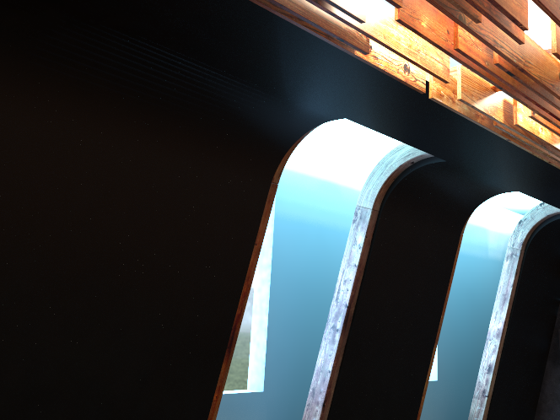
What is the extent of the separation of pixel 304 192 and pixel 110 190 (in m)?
3.46

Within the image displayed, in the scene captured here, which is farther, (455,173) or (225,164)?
(455,173)

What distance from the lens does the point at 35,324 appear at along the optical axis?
427cm

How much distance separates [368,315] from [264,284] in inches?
43.2

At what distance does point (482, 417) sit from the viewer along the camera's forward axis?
8983 millimetres

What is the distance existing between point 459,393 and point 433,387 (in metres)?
0.70

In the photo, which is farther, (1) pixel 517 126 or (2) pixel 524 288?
(2) pixel 524 288

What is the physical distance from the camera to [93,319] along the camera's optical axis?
4.54 m

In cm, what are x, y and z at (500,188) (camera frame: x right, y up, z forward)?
(218, 21, 720)

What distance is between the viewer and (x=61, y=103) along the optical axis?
404cm

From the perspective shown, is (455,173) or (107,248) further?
(455,173)

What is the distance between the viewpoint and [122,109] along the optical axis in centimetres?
430

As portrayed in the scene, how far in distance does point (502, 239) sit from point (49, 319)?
8.49m

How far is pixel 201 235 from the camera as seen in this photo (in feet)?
16.5

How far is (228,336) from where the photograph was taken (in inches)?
213

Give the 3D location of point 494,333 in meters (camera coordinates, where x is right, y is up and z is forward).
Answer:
(2.60, -1.49, 9.02)

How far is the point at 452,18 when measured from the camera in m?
2.98

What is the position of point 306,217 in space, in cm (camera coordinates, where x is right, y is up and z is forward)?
(27, -7, 765)

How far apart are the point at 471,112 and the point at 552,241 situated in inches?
221

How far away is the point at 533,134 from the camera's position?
4.71 m

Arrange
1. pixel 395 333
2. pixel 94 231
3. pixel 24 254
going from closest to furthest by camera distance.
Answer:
1. pixel 24 254
2. pixel 94 231
3. pixel 395 333

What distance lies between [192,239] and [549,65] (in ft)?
8.23

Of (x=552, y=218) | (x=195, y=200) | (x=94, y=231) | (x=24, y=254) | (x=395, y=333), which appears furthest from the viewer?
(x=552, y=218)
